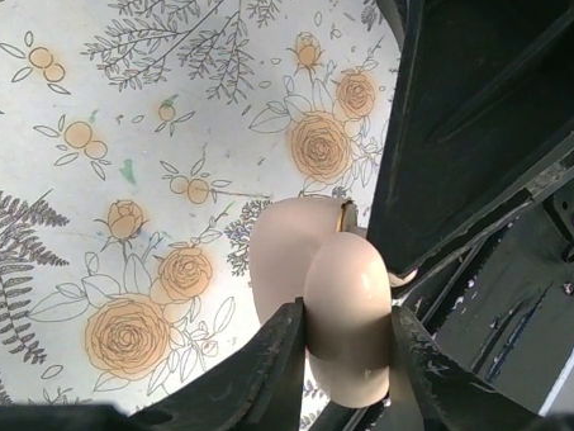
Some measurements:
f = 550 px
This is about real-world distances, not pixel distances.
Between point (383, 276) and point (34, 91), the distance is 202 millimetres.
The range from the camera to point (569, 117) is 133 millimetres.
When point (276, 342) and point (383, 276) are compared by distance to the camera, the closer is point (276, 342).
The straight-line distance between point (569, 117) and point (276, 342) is 93 millimetres.
